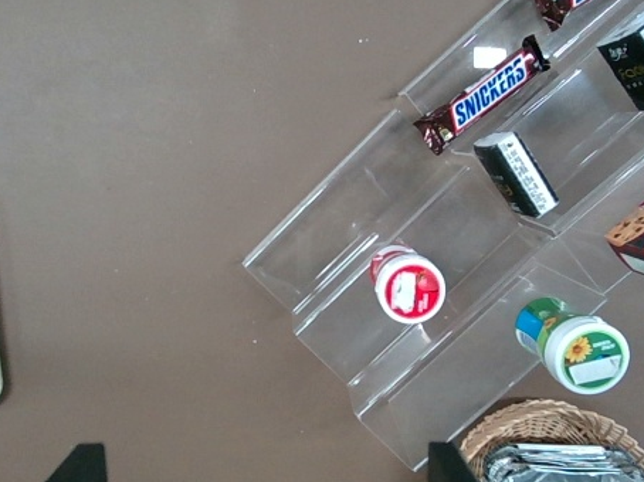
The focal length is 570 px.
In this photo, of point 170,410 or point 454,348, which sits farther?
point 170,410

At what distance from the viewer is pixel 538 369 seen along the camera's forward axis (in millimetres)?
629

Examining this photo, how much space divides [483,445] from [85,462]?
0.556 meters

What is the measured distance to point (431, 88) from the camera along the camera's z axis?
575 millimetres

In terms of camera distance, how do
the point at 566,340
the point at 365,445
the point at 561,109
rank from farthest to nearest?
the point at 365,445 > the point at 561,109 > the point at 566,340

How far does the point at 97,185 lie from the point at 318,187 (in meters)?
0.232

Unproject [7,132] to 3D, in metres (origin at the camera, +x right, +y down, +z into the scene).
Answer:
(-0.324, -0.112, 0.577)

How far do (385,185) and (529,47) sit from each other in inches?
7.25

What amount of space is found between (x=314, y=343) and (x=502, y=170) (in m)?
0.273

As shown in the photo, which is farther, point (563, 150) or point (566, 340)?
point (563, 150)

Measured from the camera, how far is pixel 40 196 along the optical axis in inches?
23.12

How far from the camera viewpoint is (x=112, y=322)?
0.607 metres

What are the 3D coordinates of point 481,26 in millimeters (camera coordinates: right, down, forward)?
(157, -213, 569)

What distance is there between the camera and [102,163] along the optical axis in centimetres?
58.2

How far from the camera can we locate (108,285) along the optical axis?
1.973 ft

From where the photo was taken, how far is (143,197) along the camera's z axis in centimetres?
58.8

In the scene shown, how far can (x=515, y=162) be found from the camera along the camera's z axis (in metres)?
0.424

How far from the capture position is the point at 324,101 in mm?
578

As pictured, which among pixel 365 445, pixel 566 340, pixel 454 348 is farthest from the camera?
pixel 365 445

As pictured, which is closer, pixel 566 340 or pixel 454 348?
pixel 566 340

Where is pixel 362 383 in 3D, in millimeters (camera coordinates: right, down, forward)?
(41, 146, 572)

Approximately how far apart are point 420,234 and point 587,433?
10.71 inches

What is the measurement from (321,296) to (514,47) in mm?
316
